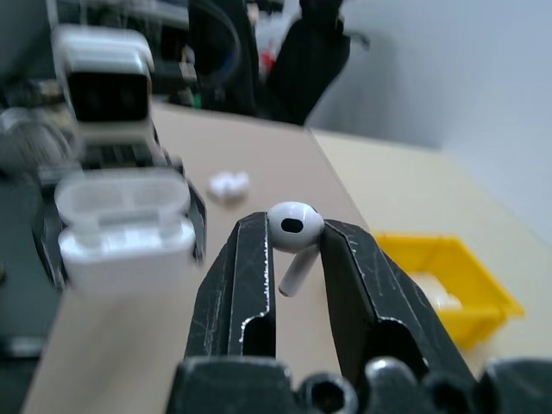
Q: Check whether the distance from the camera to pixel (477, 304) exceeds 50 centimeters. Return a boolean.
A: False
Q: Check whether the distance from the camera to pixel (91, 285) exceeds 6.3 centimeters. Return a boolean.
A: True
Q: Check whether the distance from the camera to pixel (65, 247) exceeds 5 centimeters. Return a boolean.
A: True
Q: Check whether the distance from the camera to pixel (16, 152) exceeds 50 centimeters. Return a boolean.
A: False
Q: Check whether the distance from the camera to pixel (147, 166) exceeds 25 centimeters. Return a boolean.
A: False
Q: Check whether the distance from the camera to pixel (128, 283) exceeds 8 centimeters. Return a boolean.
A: True
